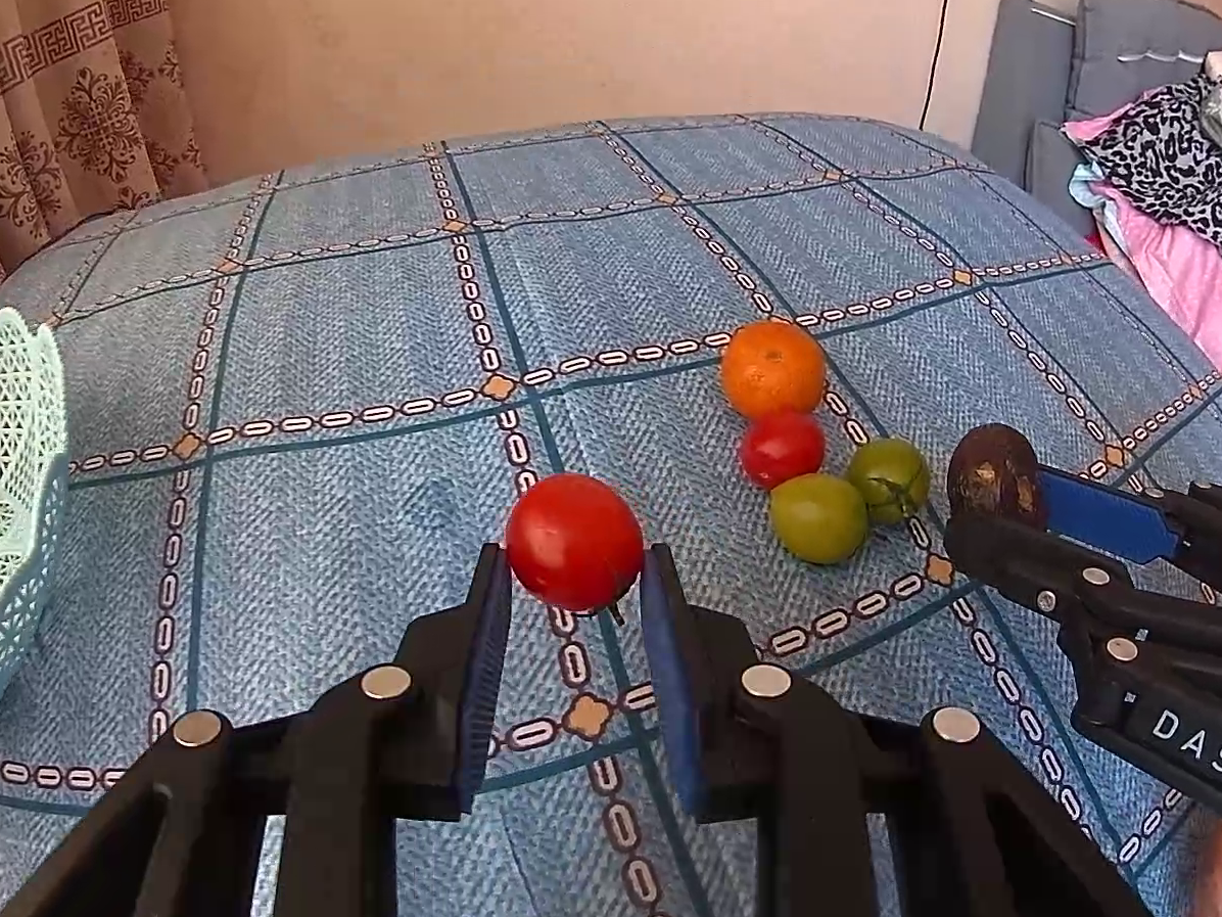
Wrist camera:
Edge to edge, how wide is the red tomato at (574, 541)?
2.7 centimeters.
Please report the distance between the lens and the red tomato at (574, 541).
11.1 centimeters.
